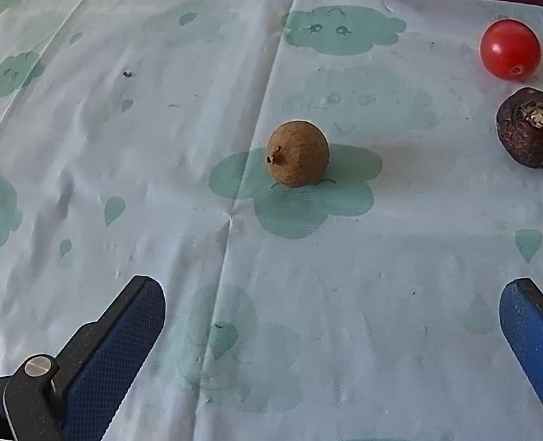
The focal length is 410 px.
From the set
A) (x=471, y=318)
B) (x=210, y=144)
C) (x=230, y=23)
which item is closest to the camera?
(x=471, y=318)

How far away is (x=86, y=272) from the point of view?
0.540ft

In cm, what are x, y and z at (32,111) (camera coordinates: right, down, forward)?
(-15.6, -6.2, 22.0)

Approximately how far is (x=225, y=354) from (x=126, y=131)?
0.121 metres

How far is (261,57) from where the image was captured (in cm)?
19.8

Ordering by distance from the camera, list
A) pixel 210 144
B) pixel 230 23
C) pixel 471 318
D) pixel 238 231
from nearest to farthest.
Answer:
pixel 471 318, pixel 238 231, pixel 210 144, pixel 230 23

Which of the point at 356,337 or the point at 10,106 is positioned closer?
the point at 356,337

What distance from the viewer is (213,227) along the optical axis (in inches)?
6.38

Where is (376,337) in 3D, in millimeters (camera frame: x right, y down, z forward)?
(35, 41, 133)

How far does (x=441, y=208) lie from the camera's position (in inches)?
5.76

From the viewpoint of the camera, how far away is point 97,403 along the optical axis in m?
0.077

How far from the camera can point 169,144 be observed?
18.4cm

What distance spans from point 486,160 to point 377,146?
47 millimetres

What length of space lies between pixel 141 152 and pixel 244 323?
0.096 m

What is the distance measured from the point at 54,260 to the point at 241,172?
0.098m

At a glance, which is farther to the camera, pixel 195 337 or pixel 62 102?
pixel 62 102

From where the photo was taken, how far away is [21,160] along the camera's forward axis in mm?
203

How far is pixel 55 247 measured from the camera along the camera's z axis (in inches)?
6.81

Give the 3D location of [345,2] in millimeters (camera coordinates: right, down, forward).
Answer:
(40, -126, 207)

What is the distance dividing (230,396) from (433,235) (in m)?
0.094

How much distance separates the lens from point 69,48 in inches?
9.50

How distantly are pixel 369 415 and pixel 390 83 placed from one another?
14.4 cm

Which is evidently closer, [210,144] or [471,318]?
[471,318]
